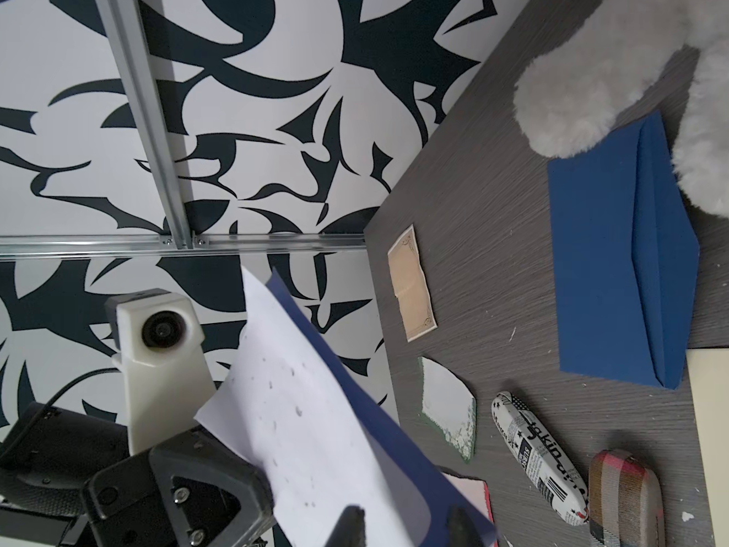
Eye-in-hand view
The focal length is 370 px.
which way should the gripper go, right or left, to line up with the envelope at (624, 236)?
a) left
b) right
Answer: b
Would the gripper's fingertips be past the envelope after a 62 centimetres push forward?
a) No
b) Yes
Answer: b
